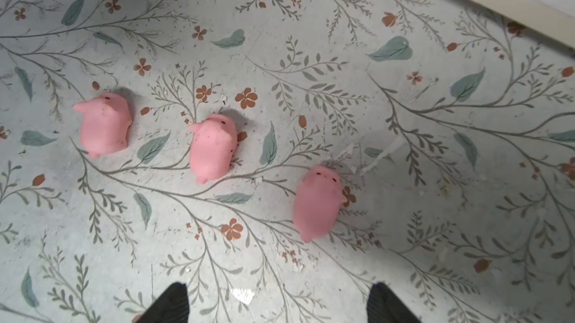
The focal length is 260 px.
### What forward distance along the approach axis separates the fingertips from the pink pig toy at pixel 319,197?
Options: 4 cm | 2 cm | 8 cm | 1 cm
8 cm

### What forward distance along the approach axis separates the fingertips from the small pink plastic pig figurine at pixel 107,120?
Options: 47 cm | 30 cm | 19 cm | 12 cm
12 cm

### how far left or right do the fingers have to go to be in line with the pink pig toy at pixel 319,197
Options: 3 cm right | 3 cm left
3 cm right

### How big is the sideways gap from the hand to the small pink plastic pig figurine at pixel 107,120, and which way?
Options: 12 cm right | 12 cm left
12 cm left

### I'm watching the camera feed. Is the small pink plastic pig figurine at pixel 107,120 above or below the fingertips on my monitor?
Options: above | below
above

